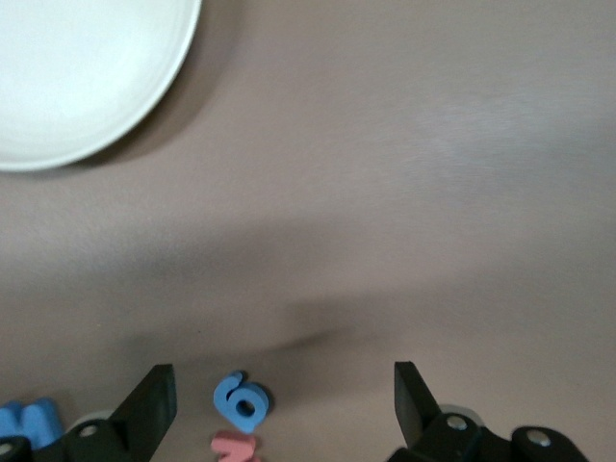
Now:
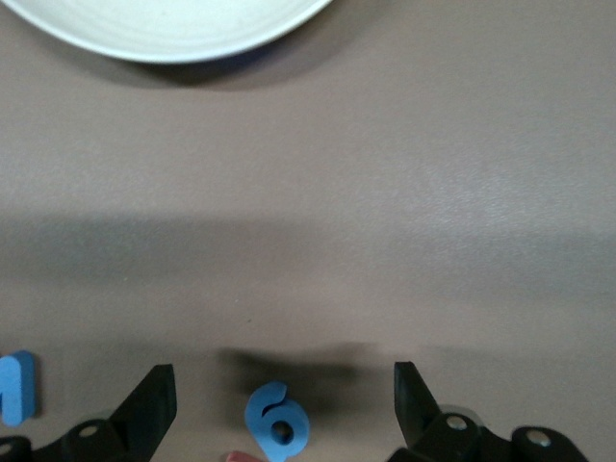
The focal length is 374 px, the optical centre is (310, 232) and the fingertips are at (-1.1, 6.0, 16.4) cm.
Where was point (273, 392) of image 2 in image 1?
[231, 380]
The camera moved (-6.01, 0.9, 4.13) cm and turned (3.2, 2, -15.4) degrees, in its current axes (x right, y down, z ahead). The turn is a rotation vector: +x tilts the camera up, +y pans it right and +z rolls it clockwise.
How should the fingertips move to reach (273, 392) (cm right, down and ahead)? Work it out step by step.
In image 1: (231, 380)
Lens distortion: small
Without the rotation = (231, 380) rotated by (-3.2, -2, 15.4) degrees = (175, 377)
Parallax in x = 175 - 273 = -98 px
Pixels from centre = 175 - 310 = -135 px
Depth = (focal length · move right - pixels from centre · move ahead) / parallax = (374 · (-6.01) - (-135) · 4.13) / (-98) = (-2247.74 - (-557.55)) / (-98) = -1690.19 / (-98) = 17.2 cm
Right of the camera = (x - centre x) · depth / focal length = (273 - 310) · 17.2 / 374 = -1.7 cm
Down from the camera = (y - centre y) · depth / focal length = (392 - 232) · 17.2 / 374 = 7.4 cm
Offset = (right, down, depth) - fingertips = (-1.7, 7.4, 17.2) - (-1.1, 6.0, 16.4) = (-0.6, 1.4, 0.8) cm
Between the fingers? maybe
